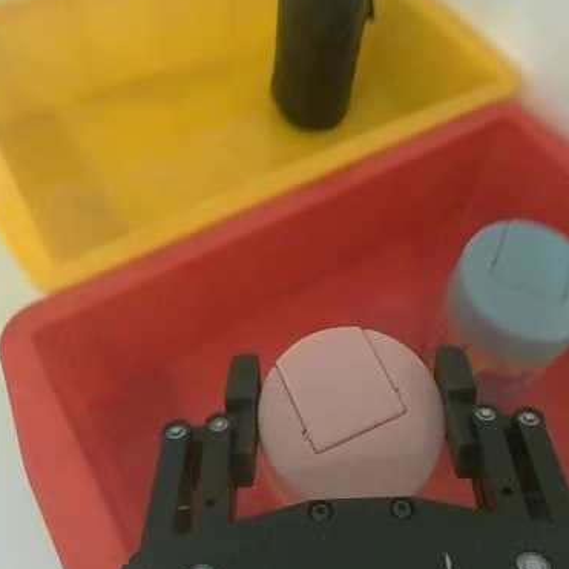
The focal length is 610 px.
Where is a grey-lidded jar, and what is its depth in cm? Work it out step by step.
Pixel: (522, 298)
Edges: (461, 256), (560, 355)
Size in the image = √((560 − 461)² + (355 − 256)²) = 140 px
Actual size ≈ 4.6 cm
Depth = focal length × actual size / size in the image = 610 × 4.6 / 140 = 20.0 cm
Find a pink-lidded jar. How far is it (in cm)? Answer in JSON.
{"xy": [342, 414], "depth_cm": 15.6}
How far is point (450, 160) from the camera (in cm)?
27.4
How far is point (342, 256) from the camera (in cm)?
28.2
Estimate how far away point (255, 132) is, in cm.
33.8
